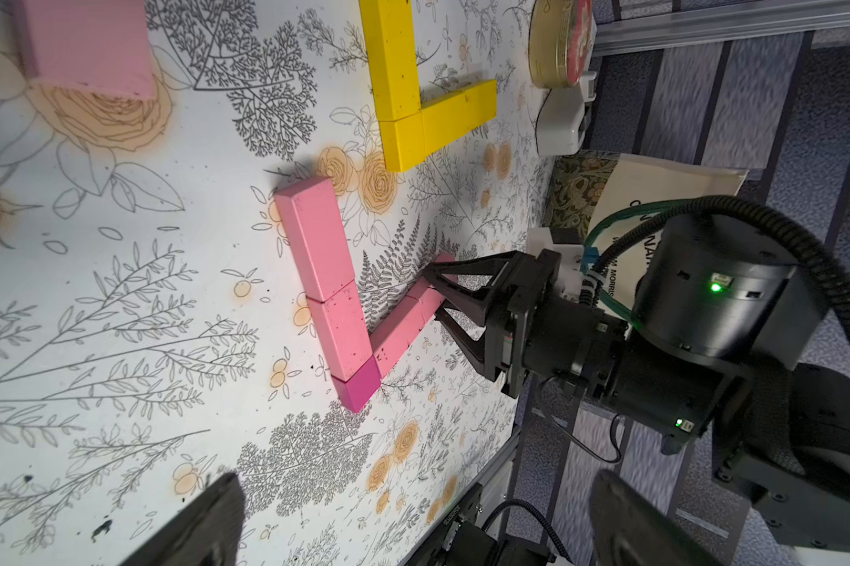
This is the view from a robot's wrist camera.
To grab the magenta cube, do I steer left or right?
left

How far in front of the tool tip does the magenta cube sit along the approach axis, ignoring sideways offset, in centimetres?
12.9 centimeters

